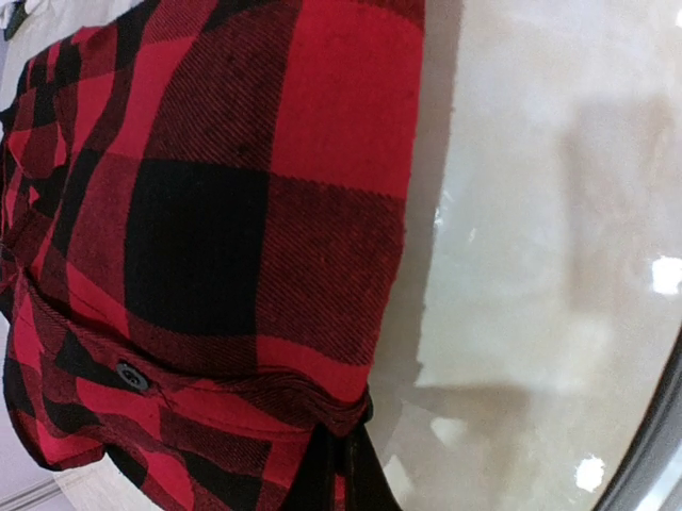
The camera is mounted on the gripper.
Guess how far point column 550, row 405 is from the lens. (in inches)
Roughly 3.3 in

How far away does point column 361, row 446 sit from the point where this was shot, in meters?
Roughly 0.073 m

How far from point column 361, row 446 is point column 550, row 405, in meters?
Roughly 0.055 m

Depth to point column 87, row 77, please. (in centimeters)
Roughly 14.1 cm

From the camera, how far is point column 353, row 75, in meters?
Roughly 0.067 m

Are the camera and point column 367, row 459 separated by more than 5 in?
No

